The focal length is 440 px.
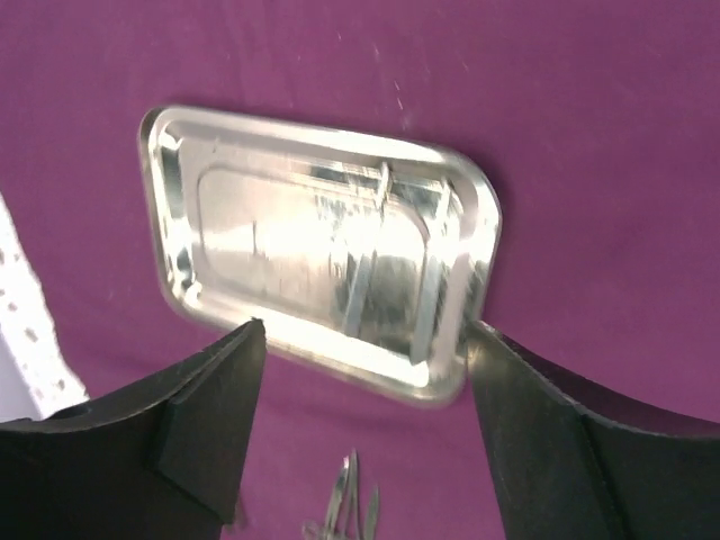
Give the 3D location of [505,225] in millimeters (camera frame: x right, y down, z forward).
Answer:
(71, -27, 230)

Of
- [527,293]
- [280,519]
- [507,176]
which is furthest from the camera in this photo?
[280,519]

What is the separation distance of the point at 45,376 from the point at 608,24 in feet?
2.145

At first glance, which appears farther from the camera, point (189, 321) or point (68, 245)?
point (68, 245)

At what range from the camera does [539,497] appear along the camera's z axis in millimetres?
86

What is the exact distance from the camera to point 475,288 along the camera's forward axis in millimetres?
248

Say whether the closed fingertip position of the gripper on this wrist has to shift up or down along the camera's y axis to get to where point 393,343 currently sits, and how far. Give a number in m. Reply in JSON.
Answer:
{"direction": "down", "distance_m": 0.026}

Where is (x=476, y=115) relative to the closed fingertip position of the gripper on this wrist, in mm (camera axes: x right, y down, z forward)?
(53, -96, 65)

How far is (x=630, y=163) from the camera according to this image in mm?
195

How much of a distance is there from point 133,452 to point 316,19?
22.7 cm

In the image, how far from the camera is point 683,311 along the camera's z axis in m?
0.210

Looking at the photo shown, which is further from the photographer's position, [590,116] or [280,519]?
[280,519]

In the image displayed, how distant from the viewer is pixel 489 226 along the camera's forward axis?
0.230 metres

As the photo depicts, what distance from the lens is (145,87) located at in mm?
291

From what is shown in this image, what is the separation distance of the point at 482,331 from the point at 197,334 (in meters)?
0.305

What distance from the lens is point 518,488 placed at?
0.098m

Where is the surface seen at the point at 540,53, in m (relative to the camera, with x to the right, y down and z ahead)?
(0.075, -0.098, 0.193)

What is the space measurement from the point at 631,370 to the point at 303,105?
230mm

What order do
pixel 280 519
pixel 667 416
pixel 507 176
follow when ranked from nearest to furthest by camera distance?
pixel 667 416 < pixel 507 176 < pixel 280 519

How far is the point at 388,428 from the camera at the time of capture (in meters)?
0.324

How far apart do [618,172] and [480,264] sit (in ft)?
0.257

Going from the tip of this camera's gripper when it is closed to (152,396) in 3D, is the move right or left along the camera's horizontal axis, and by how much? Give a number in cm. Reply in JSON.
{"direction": "left", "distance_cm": 3.9}

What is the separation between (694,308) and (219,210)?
28.4cm

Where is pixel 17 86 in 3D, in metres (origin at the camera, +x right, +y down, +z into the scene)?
(-0.277, -0.151, 0.345)

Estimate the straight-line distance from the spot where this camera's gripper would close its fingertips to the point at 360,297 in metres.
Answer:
0.137

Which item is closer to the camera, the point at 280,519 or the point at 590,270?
the point at 590,270

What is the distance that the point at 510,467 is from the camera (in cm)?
10.3
